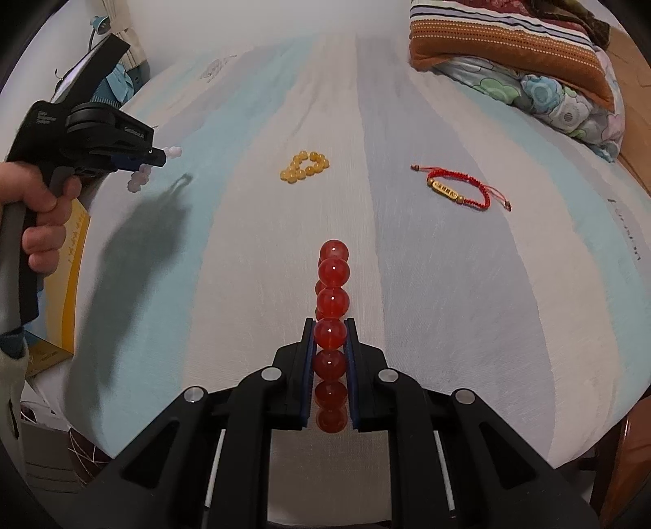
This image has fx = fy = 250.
| distance camera to the spot at pixel (481, 262) | 19 cm. |
| straight-line distance the spot at pixel (390, 221) to the spot at pixel (481, 262) | 9 cm. |
| the spot at pixel (479, 403) z distance from camera | 6 cm. |
